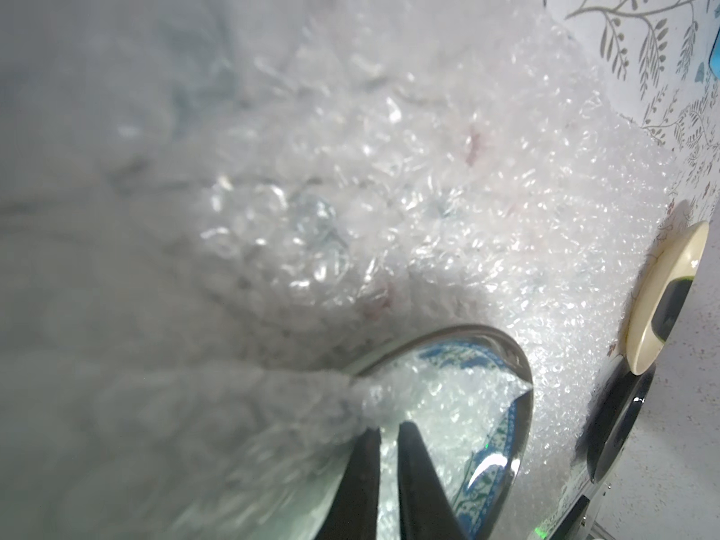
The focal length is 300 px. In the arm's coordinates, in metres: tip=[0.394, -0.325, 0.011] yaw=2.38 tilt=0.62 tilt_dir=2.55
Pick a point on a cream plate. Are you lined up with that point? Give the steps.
Cream plate: pixel (659, 300)
Spot straight below the gripper: (400, 437)
Gap right in the picture ≈ 0.290 m
Gap up in the picture ≈ -0.045 m (measured in the arm's xy plane; from this camera angle, the point appears above the landing spot)
Picture right, in the arm's axes = (cos(yaw), sin(yaw)) = (cos(2.38), sin(2.38)) = (-0.724, 0.690)
Picture up, in the arm's axes = (-sin(yaw), cos(yaw)) = (-0.690, -0.724)
Move = gap right × picture right + gap up × picture up = 0.290 × (-0.724, 0.690) + (-0.045) × (-0.690, -0.724) = (-0.179, 0.233) m
New position = tip + move = (0.394, -0.325) + (-0.179, 0.233) = (0.215, -0.092) m
Distance to move = √((-0.179)² + 0.233²) = 0.294 m
Lined up (within 0.02 m)? 0.294 ≥ 0.02, so no
